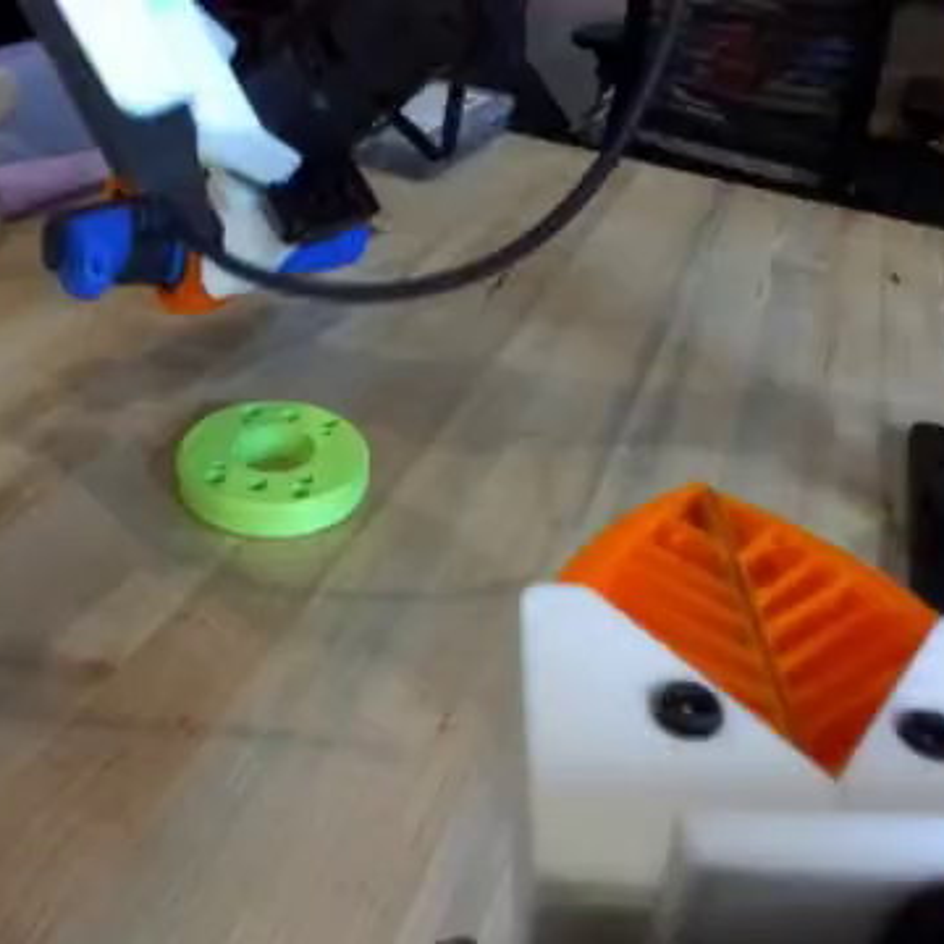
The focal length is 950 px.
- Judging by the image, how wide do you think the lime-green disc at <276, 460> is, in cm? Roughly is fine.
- Best guess: 9 cm.
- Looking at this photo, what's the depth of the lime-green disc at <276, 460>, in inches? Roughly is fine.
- The depth is 18 in.
